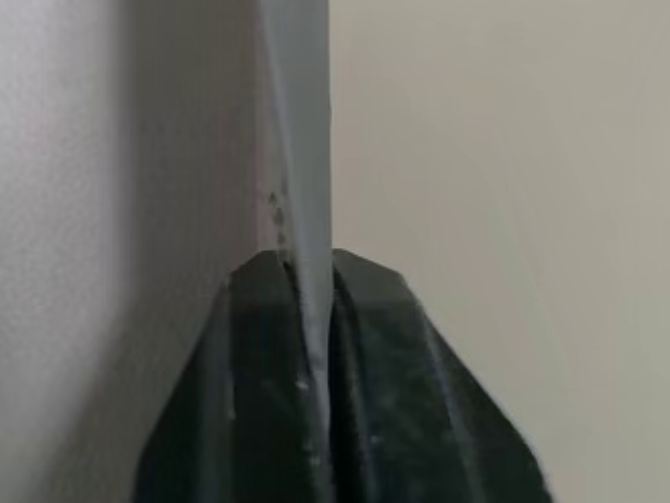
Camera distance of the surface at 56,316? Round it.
About 9 cm
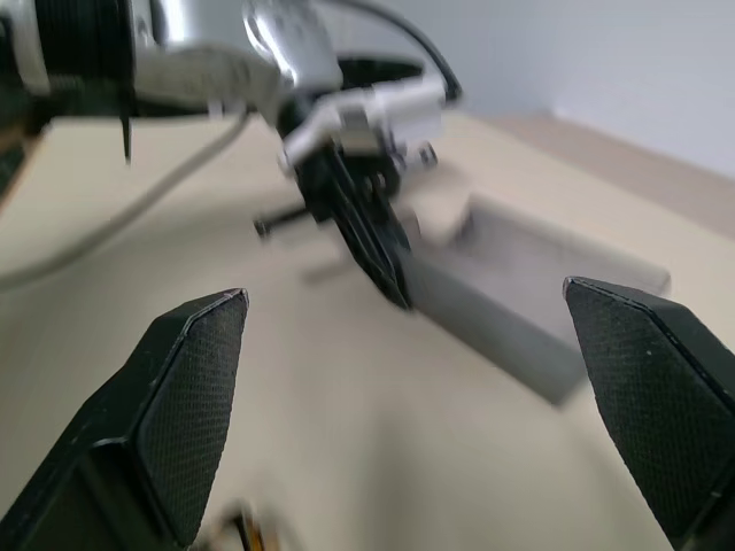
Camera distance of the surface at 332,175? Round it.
About 24 cm
